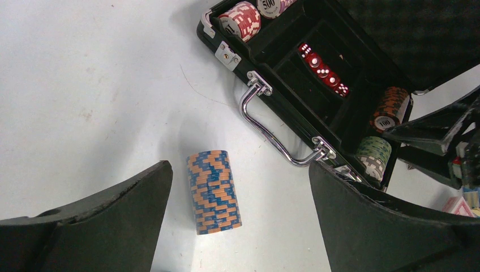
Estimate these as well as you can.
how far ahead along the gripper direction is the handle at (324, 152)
roughly 8.0 cm

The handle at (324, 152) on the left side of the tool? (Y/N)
N

